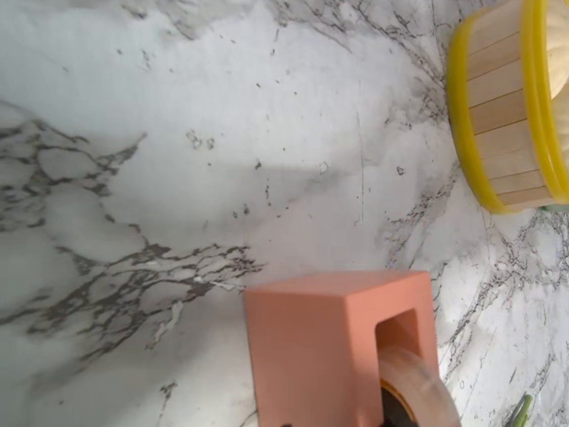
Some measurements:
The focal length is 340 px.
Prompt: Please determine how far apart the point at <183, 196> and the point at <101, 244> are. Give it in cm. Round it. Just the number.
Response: 3

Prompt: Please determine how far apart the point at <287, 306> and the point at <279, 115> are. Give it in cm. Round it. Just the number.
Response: 8

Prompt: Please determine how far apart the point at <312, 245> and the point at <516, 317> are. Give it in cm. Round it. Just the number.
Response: 27

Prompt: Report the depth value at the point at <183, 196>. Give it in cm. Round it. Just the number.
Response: 12

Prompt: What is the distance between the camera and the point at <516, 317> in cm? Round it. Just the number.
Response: 29

